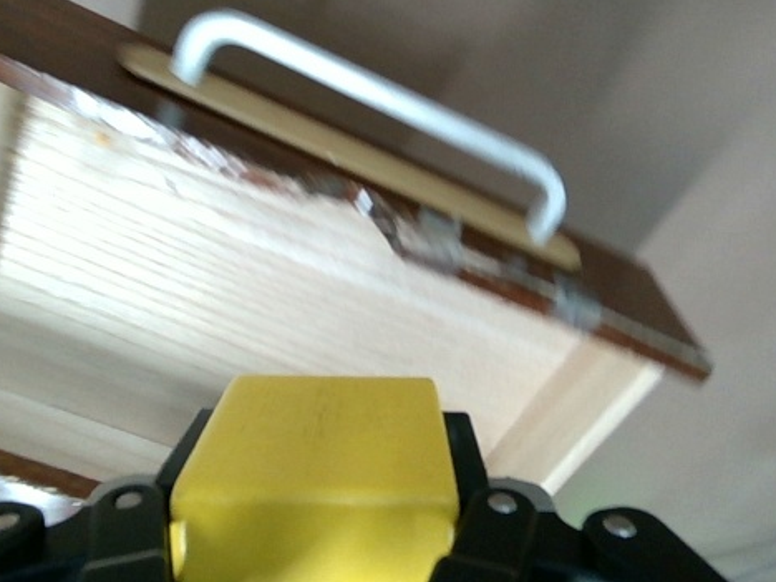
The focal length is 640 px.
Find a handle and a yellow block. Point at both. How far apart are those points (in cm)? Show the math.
Handle: at (214, 29), depth ≈ 23.1 cm
Yellow block: at (314, 496), depth ≈ 10.8 cm
Offset in the image plane ≈ 12.4 cm
Depth offset = 23.1 - 10.8 = 12.3 cm
Distance = √(offset in the image plane² + depth offset²) = √(12.4² + 12.3²) = 17.5 cm
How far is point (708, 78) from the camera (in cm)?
37.7
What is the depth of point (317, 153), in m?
0.26
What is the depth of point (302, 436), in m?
0.12
